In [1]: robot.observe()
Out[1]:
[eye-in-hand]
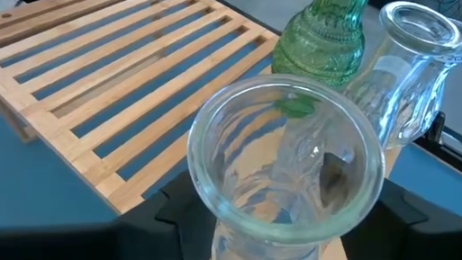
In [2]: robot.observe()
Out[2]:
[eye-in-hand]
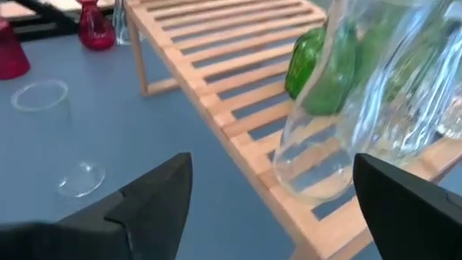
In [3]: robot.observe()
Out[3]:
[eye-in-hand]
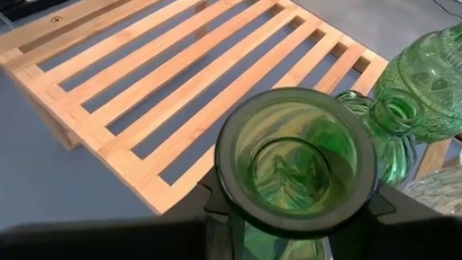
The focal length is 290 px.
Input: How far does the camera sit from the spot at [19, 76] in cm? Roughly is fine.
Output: Estimated at 22cm.
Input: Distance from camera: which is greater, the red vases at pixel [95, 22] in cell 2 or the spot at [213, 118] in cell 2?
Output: I think the red vases at pixel [95, 22] in cell 2.
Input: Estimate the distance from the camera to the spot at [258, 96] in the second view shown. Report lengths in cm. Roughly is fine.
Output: It's roughly 27cm from the lens.
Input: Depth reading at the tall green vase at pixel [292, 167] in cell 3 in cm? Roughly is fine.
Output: Maybe 9cm.
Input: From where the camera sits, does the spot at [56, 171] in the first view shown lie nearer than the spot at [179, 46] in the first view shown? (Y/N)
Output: N.
